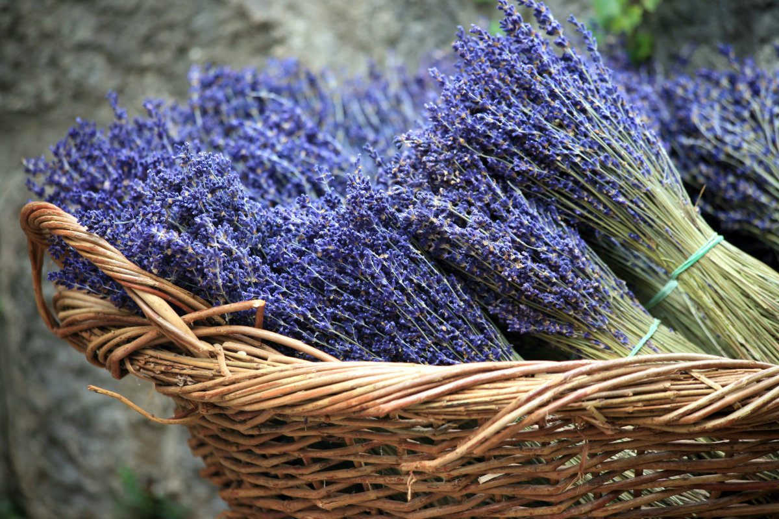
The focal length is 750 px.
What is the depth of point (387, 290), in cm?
40.1
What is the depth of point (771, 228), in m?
0.52
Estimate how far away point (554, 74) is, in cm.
45.0
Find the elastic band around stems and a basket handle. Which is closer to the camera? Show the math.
Elastic band around stems: at (682, 269), depth ≈ 44.9 cm
Basket handle: at (114, 268), depth ≈ 39.5 cm
Depths: 39.5 < 44.9
Closer: basket handle
